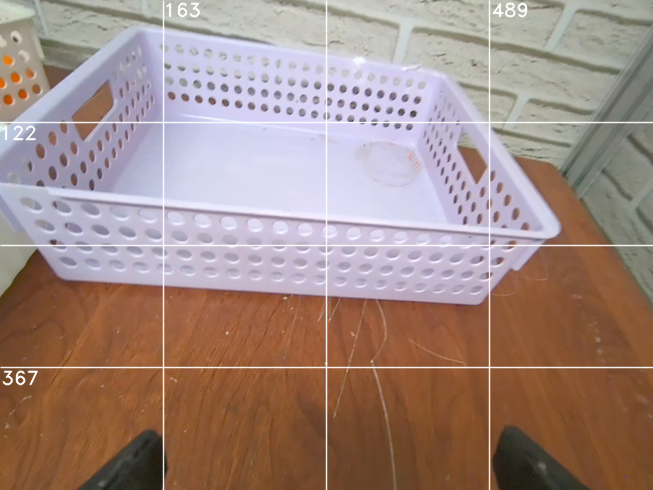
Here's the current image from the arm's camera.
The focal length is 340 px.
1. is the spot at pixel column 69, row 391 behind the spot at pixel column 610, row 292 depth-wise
No.
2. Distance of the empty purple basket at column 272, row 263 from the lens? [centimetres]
Around 20.0 cm.
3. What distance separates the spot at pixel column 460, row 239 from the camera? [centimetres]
Around 19.8 cm.
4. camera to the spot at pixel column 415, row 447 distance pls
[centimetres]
Around 18.4 cm.
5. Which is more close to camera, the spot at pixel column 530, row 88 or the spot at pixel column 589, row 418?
The spot at pixel column 589, row 418.
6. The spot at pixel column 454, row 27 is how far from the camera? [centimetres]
Around 38.0 cm.
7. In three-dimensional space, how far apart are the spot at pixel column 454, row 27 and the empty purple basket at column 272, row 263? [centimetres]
Around 34.3 cm.
